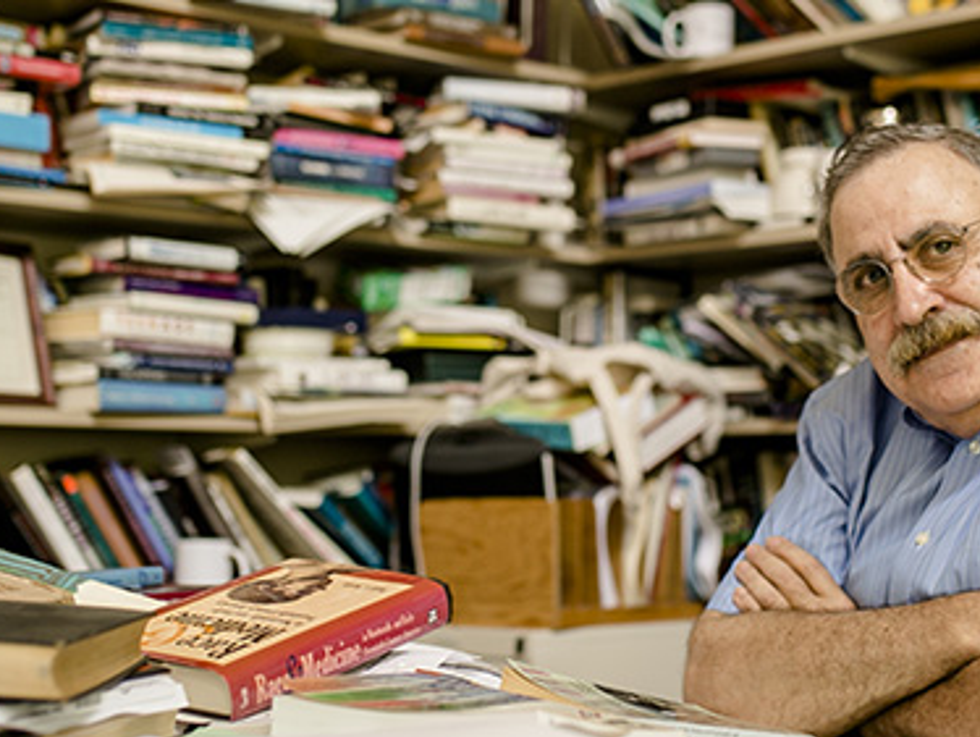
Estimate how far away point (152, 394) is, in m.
2.316
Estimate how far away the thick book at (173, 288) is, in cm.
239.8
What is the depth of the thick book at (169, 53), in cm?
231.9
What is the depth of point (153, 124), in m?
2.281
